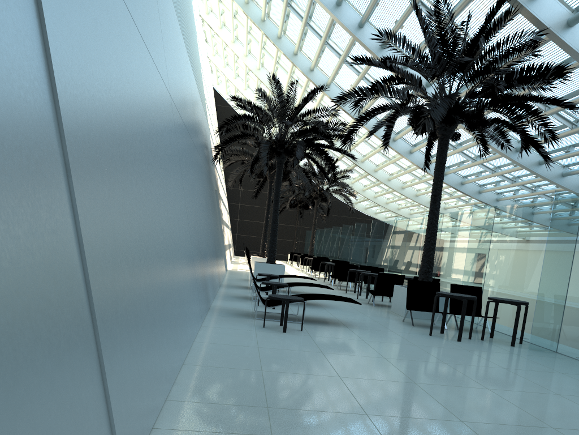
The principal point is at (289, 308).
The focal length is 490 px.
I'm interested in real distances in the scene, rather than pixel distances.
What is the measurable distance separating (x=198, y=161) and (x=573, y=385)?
8.53 meters

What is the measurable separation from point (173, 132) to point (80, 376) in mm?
5462

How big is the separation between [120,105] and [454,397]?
12.8 ft

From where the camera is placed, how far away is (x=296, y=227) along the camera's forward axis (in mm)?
38045

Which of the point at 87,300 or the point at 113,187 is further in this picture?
the point at 113,187

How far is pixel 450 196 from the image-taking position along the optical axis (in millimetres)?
26218

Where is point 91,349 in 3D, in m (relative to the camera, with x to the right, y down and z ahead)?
(-0.93, 0.19, 2.32)

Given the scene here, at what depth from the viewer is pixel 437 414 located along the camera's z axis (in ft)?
13.9

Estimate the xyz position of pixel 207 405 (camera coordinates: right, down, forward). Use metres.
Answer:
(-0.64, 0.75, 3.86)

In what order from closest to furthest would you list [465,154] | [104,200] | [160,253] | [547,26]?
[104,200]
[160,253]
[547,26]
[465,154]

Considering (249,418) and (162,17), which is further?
(162,17)

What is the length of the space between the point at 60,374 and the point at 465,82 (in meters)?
10.6

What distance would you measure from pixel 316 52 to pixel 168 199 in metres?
17.1

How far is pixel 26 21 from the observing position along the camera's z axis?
6.62 feet

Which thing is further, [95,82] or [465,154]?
[465,154]

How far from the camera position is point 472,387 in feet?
17.5

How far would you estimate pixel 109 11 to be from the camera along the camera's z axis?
357 centimetres

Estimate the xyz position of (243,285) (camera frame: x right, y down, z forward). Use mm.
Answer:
(-1357, -721, 14701)

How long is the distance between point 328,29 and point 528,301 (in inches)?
514

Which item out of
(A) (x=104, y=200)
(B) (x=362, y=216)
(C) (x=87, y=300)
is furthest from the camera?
(B) (x=362, y=216)

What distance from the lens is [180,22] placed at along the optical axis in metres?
10.9

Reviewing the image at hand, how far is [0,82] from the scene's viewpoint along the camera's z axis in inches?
67.6

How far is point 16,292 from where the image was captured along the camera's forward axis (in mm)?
1636
